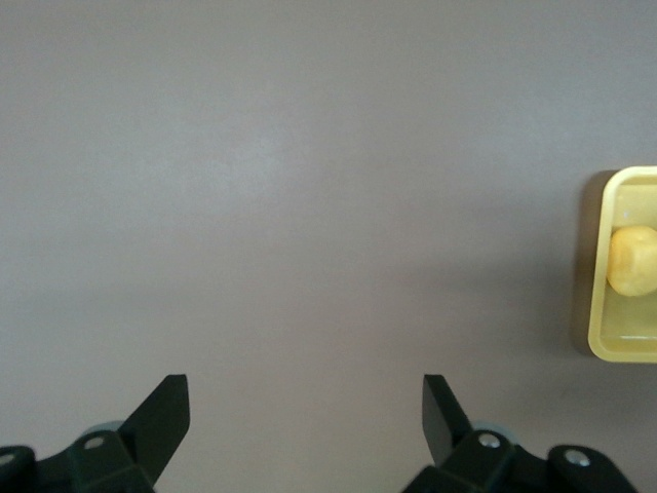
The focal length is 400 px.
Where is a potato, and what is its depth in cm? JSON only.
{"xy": [632, 261], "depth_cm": 50.8}
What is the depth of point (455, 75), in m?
0.524
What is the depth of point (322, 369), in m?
0.613
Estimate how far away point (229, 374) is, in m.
0.630
